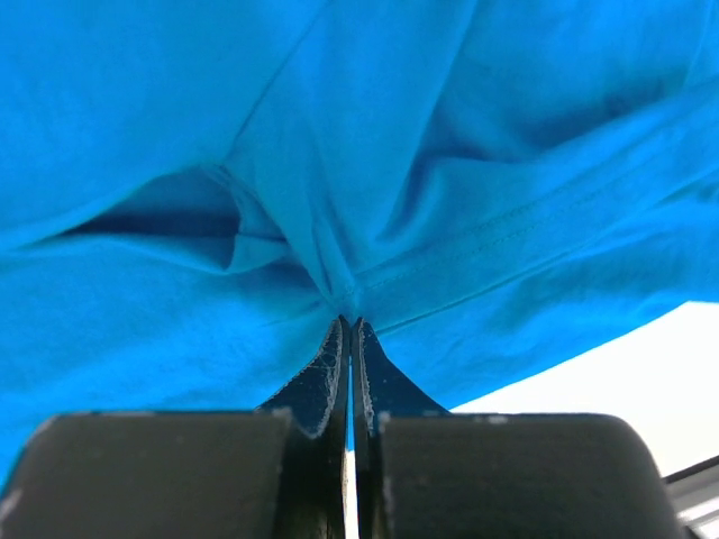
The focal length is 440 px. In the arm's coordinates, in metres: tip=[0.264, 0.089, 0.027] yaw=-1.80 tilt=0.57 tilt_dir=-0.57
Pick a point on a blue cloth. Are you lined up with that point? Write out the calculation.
Blue cloth: at (483, 176)
Spot straight below the gripper: (345, 318)
Gap right in the picture ≈ 0.049 m
Gap up in the picture ≈ 0.048 m
Picture right, in the arm's axes = (cos(yaw), sin(yaw)) = (cos(-1.80), sin(-1.80)) = (-0.227, -0.974)
Picture up, in the arm's axes = (-sin(yaw), cos(yaw)) = (0.974, -0.227)
Move = gap right * picture right + gap up * picture up = 0.049 * (-0.227, -0.974) + 0.048 * (0.974, -0.227) = (0.036, -0.059) m
New position = tip + move = (0.264, 0.089) + (0.036, -0.059) = (0.300, 0.030) m
Distance to move = sqrt(0.036^2 + (-0.059)^2) = 0.069 m
Lined up (within 0.02 m)? 0.069 >= 0.02, so no
